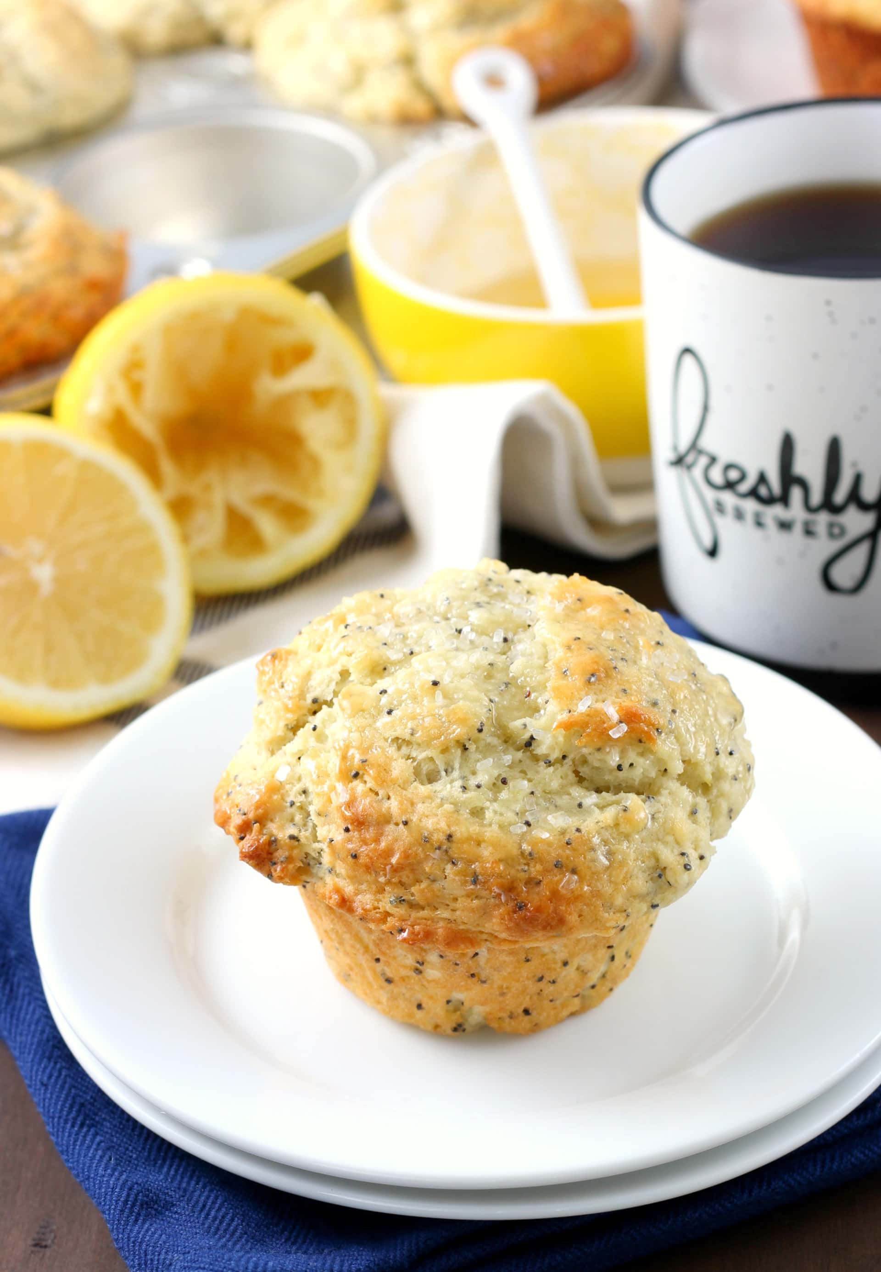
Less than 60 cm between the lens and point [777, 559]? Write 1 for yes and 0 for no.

1

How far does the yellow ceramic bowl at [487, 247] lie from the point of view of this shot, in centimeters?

The yellow ceramic bowl at [487, 247] is at a depth of 53.6 cm.

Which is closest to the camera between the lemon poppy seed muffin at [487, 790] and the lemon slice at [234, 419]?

Of the lemon poppy seed muffin at [487, 790] and the lemon slice at [234, 419], nearest the camera position is the lemon poppy seed muffin.

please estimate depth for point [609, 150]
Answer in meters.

Looking through the camera, point [609, 150] is about 0.530 m away.

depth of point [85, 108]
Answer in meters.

Point [85, 108] appears at a camera distance of 0.633 m.

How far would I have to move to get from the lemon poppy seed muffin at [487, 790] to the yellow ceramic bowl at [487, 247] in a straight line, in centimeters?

A string stretched from the lemon poppy seed muffin at [487, 790] to the yellow ceramic bowl at [487, 247] would measure 22.0 cm.

